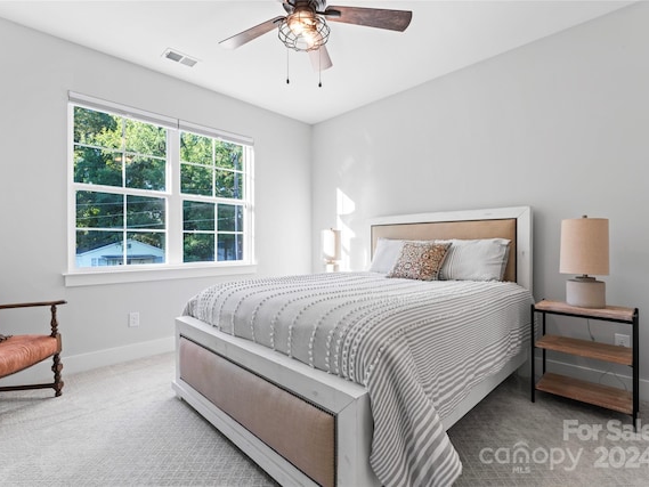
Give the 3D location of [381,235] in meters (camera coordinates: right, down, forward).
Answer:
(0.64, -0.09, 3.90)

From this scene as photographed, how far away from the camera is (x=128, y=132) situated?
3225mm

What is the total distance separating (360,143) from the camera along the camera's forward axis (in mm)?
4239

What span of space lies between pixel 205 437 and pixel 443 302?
148cm

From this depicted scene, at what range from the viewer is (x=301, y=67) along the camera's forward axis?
3304mm

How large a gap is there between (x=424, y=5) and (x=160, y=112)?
2508 millimetres

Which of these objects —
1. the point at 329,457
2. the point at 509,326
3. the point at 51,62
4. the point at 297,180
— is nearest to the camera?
the point at 329,457

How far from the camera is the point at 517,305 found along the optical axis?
2.43 meters

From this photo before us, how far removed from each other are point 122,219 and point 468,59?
3.49 meters

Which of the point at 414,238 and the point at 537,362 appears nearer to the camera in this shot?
the point at 537,362

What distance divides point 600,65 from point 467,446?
9.19 feet

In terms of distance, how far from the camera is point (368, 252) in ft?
13.4

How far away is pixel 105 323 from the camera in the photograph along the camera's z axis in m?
3.00

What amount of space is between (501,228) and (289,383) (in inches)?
92.0

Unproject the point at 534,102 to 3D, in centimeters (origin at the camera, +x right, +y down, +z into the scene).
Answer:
(173, -117, 291)

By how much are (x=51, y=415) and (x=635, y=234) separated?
13.2 feet

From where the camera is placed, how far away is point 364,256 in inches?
166

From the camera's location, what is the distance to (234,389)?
176 cm

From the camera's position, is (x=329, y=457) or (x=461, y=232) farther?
(x=461, y=232)

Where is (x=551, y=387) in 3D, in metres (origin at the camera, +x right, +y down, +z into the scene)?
(1.50, 0.95, 2.34)

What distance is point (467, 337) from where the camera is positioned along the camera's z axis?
5.94 ft

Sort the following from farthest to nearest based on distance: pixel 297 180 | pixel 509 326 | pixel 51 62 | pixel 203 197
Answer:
pixel 297 180, pixel 203 197, pixel 51 62, pixel 509 326
